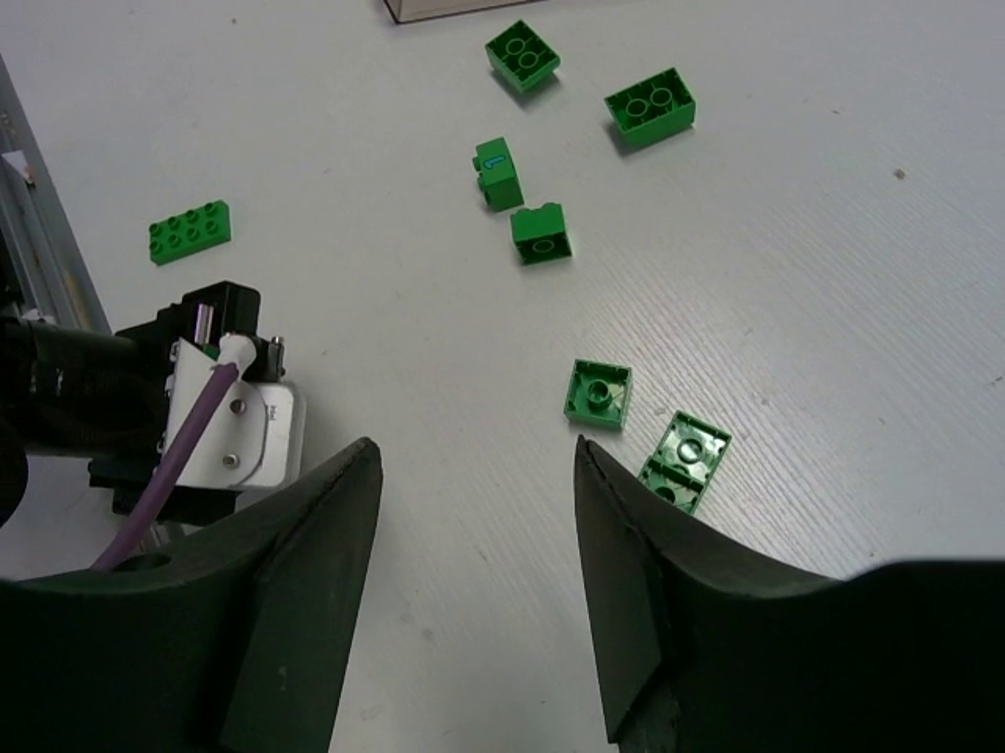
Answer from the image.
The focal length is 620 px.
length of the lime green lego seen at (493, 163):
42 mm
estimated width of the lime green lego seen at (493, 163):
23 mm
the green brick seen at (186, 234) vs the lime green lego seen at (493, 163) farther:
The green brick
